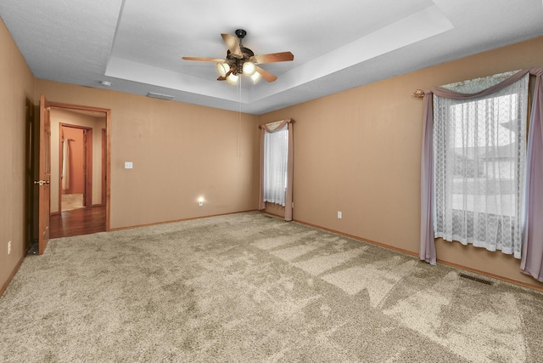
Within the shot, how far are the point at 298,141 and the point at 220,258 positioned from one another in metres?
2.95

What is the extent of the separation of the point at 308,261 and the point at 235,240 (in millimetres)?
1337

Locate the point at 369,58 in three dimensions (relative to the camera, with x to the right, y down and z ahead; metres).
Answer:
(1.18, -1.48, 3.00)

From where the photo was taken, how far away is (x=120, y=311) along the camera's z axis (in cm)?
200

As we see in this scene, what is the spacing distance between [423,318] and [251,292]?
1.43m

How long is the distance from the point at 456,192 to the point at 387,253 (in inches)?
45.4

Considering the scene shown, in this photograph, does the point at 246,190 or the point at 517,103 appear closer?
the point at 517,103

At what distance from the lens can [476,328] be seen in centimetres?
185

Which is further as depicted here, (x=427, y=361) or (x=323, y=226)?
(x=323, y=226)

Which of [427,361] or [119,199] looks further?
[119,199]

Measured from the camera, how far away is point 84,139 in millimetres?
6820

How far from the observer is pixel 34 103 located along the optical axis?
3.71m

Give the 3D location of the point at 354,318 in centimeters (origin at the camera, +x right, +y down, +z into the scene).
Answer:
(65, 107, 195)

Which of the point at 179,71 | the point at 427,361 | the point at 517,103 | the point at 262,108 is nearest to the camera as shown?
the point at 427,361

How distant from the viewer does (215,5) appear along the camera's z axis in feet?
8.17

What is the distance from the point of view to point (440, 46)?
268cm

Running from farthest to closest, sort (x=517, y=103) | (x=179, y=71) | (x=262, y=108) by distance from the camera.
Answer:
(x=262, y=108) > (x=179, y=71) > (x=517, y=103)

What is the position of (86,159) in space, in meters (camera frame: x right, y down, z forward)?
(-4.89, -0.58, 6.61)

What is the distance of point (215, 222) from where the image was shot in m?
5.16

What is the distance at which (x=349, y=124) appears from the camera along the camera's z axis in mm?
4180

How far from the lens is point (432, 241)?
10.2 feet

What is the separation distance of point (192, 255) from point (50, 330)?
1.60 meters

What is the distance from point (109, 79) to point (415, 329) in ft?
15.9
